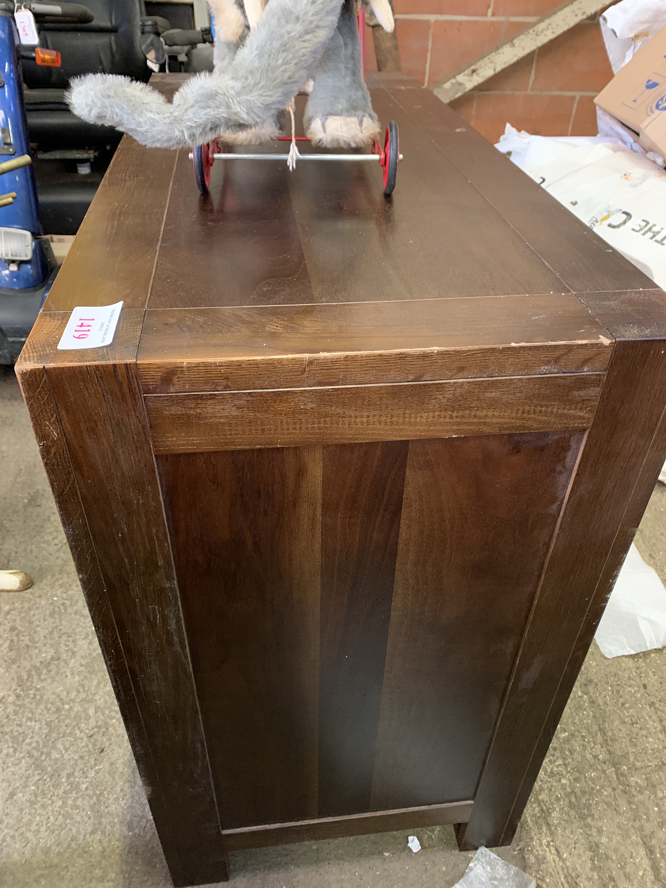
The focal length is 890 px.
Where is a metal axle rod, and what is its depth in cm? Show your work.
Position in the image: (300, 157)
Edges: (188, 155), (401, 157)
Size in pixels = sqrt((401 - 188)^2 + (157 - 155)^2) = 213 px
Physical size: about 24.3 cm
Distance from the camera = focal length * physical size / size in pixels = 890 * 24.3 / 213 = 101.5 cm
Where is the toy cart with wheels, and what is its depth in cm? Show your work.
Position in the image: (375, 155)
Edges: (193, 164), (398, 136)
Size in pixels = sqrt((398 - 193)^2 + (164 - 136)^2) = 207 px
Physical size: about 22.7 cm
Distance from the camera = focal length * physical size / size in pixels = 890 * 22.7 / 207 = 97.6 cm
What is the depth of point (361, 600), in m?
0.884
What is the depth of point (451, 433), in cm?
77.5
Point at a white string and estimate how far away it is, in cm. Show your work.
Position in the image: (294, 147)
Edges: (292, 98), (292, 171)
Size in pixels = 171 - 98 = 73 px
Physical size: about 8.2 cm
Distance from the camera = focal length * physical size / size in pixels = 890 * 8.2 / 73 = 100.0 cm
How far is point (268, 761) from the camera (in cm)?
101.4
